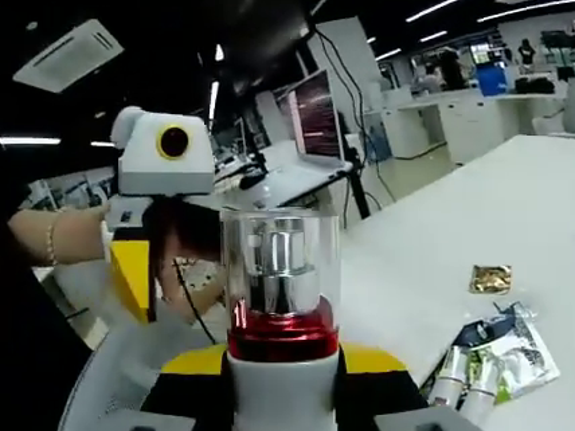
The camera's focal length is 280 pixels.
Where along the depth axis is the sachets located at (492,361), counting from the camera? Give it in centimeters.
Approx. 20.3 centimeters
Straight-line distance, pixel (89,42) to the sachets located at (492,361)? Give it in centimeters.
Approx. 316.2 centimeters
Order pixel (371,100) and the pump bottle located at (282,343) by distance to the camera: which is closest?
The pump bottle located at (282,343)
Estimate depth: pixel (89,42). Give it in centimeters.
Approx. 180.1 centimeters
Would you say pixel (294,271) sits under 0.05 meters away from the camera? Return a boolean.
False
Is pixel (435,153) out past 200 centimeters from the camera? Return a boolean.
True
